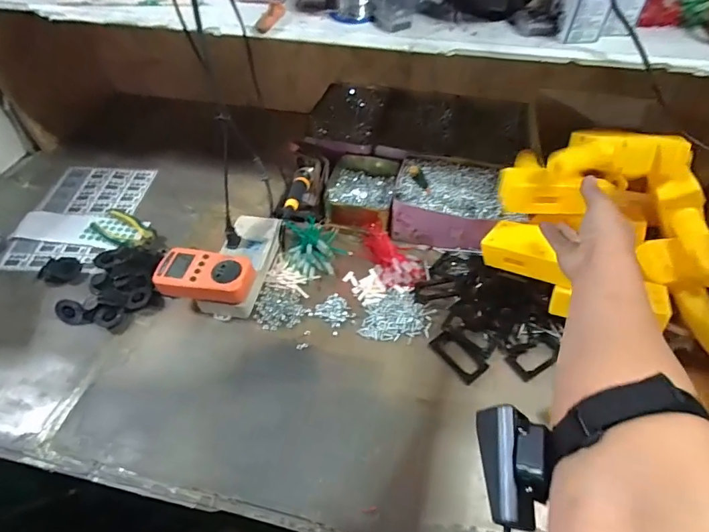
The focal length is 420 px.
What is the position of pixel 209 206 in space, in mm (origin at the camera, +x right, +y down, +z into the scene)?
(-254, -105, 741)

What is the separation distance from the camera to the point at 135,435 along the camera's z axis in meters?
0.504

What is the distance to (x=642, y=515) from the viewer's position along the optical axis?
0.192 m

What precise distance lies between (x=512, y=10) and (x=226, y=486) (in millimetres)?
667

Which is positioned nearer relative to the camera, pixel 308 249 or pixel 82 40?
pixel 308 249

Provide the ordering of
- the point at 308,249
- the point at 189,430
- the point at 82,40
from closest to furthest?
1. the point at 189,430
2. the point at 308,249
3. the point at 82,40

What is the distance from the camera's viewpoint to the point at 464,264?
654 millimetres

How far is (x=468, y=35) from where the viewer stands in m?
0.522

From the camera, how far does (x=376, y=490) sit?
1.525 ft

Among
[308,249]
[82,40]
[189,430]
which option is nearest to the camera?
[189,430]

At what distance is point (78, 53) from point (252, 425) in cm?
82.2

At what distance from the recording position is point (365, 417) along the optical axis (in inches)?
20.24

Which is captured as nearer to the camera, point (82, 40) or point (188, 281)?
point (188, 281)

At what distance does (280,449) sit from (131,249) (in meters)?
0.385

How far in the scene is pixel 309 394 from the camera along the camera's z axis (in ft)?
1.750

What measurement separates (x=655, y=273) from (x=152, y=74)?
1088mm

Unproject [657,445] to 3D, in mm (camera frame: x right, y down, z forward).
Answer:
(153, 91, 214)

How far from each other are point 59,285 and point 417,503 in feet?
1.960

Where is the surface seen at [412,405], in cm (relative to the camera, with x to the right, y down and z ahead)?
(7.2, 17.3, 52.6)

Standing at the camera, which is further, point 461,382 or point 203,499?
point 461,382

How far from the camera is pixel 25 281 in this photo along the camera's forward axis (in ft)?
2.146

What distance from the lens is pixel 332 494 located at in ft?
1.499

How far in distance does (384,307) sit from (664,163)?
0.410m
